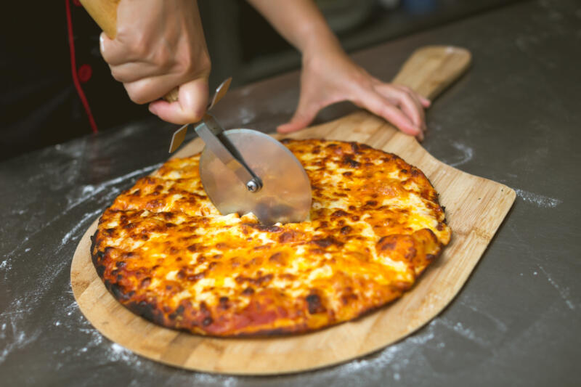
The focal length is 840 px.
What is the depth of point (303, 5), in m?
0.957
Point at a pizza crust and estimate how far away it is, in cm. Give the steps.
Position in the image: (277, 258)
Endpoints: (96, 267), (445, 223)
Size in pixels = √((445 - 96)² + (267 - 223)²) = 352 px
True size ≈ 29.2 cm
Distance = focal length · true size / size in pixels = 840 · 29.2 / 352 = 69.7 cm
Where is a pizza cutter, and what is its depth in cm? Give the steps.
Position in the image: (250, 171)
Endpoints: (186, 125), (305, 218)
Size in pixels = √((305 - 186)² + (218 - 125)²) = 151 px
True size ≈ 13.1 cm
Distance = focal length · true size / size in pixels = 840 · 13.1 / 151 = 72.9 cm
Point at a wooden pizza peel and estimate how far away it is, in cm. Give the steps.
Position in the image: (368, 329)
Endpoints: (150, 358), (477, 176)
Size in pixels = √((477 - 150)² + (358 - 176)²) = 374 px
True size ≈ 30.0 cm
Distance = focal length · true size / size in pixels = 840 · 30.0 / 374 = 67.4 cm
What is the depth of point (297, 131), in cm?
91.6
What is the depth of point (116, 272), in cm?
69.1
